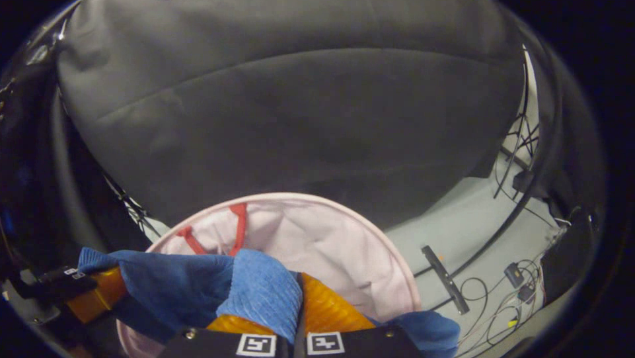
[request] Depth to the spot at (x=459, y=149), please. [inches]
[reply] 23.6 in from the camera.
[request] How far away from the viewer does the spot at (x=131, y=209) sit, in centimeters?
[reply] About 46.8 cm.
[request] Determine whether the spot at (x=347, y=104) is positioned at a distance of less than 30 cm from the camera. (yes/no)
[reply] No
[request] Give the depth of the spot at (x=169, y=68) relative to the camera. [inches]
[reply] Close to 11.9 in.
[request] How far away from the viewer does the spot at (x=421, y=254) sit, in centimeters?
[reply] Somewhere near 81.8 cm.
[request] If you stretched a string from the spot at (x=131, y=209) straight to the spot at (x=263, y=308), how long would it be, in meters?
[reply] Estimated: 0.675 m.
